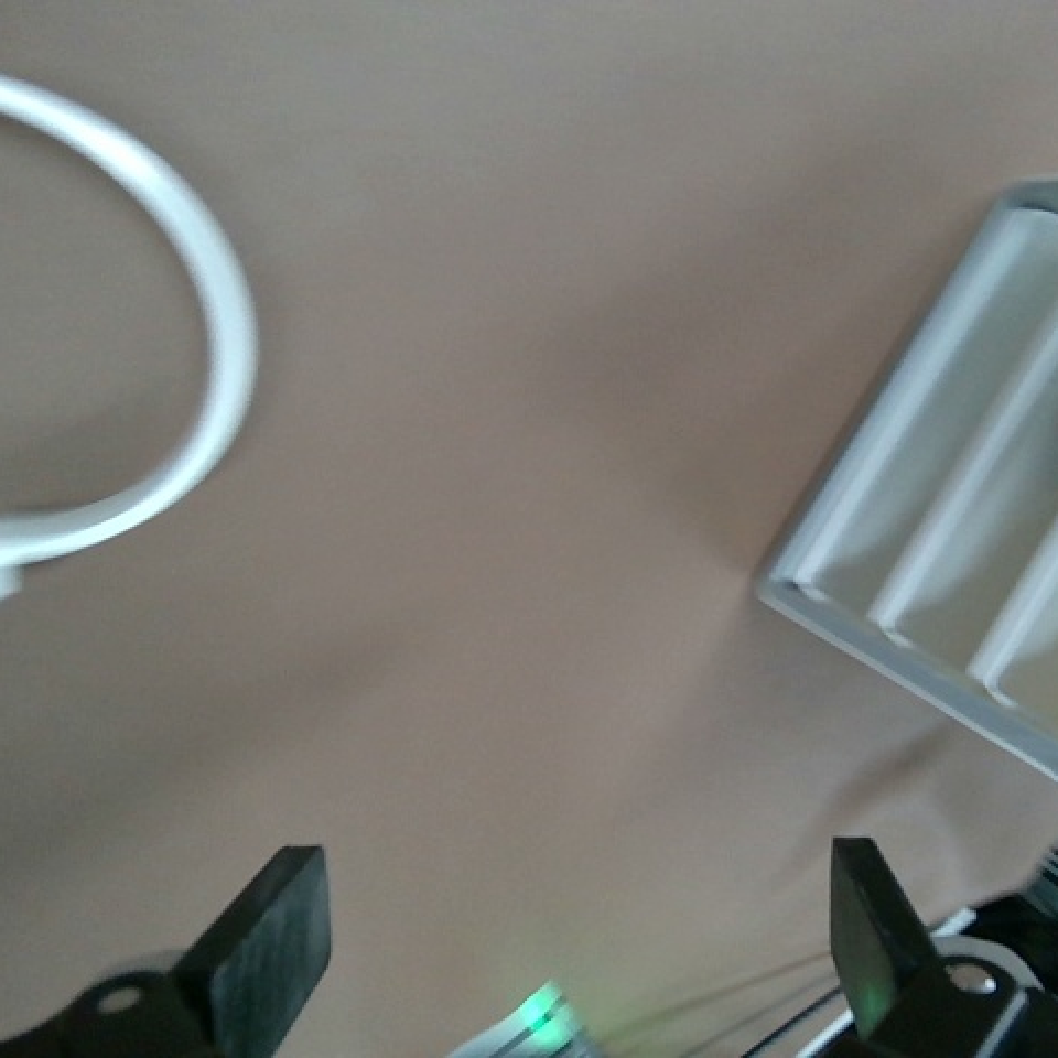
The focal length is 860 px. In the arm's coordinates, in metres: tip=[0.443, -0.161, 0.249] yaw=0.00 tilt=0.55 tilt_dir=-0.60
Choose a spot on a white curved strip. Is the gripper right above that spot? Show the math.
White curved strip: at (9, 541)
Spot straight below the gripper: (347, 487)
Gap right in the image ≈ -0.123 m
Gap up in the image ≈ 0.006 m (as if seen from straight overhead; perspective puts the point's pixel below the landing spot)
Image right, in the arm's axes = (cos(yaw), sin(yaw)) = (cos(0.00), sin(0.00)) = (1.000, 0.000)
Image up, in the arm's axes = (-sin(yaw), cos(yaw)) = (0.000, 1.000)
Move = gap right · image right + gap up · image up = -0.123 · (1.000, 0.000) + 0.006 · (0.000, 1.000) = (-0.123, 0.006) m
Goal = tip + move = (0.443, -0.161) + (-0.123, 0.006) = (0.320, -0.155) m
Length of the move = √((-0.123)² + 0.006²) = 0.123 m
Lined up (within 0.02 m)? 0.123 ≥ 0.02, so no
